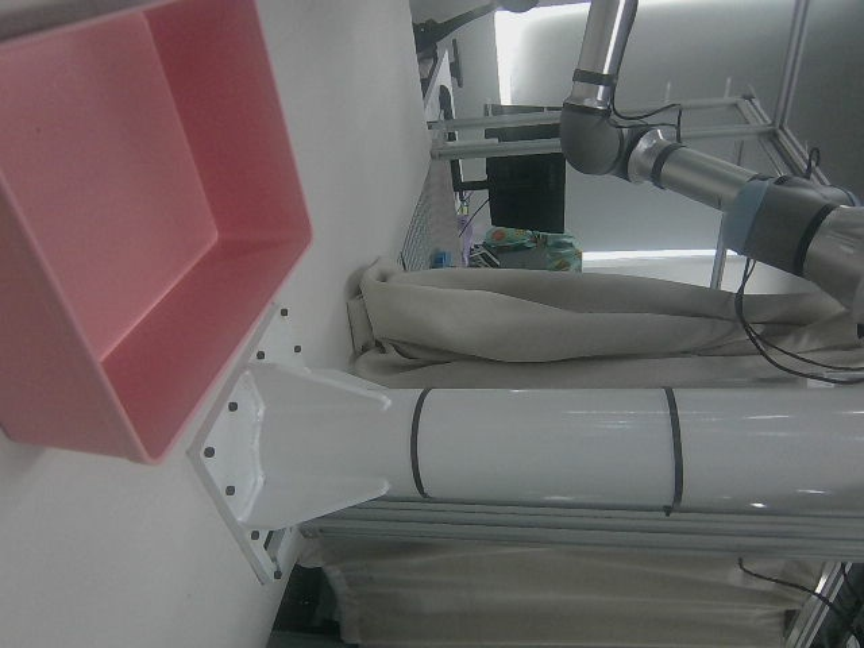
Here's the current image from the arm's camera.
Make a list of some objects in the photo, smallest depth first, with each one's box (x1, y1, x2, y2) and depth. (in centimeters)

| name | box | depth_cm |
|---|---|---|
| pink plastic bin | [0, 0, 310, 463] | 53.8 |
| beige curtain | [350, 261, 864, 387] | 99.9 |

